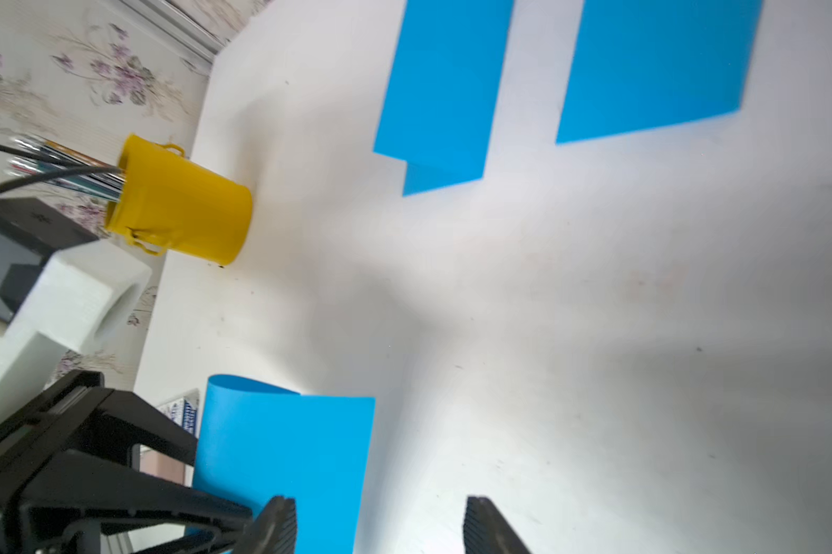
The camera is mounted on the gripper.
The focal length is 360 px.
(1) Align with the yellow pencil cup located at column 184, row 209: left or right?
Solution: The yellow pencil cup located at column 184, row 209? left.
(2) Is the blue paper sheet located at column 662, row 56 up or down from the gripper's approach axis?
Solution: Go up.
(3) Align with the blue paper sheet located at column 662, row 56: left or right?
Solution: The blue paper sheet located at column 662, row 56? right.
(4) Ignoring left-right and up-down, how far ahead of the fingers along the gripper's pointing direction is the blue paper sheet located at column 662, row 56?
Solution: 10.9 centimeters more.
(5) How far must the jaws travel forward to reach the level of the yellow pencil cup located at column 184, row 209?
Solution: Approx. 28.8 centimeters.
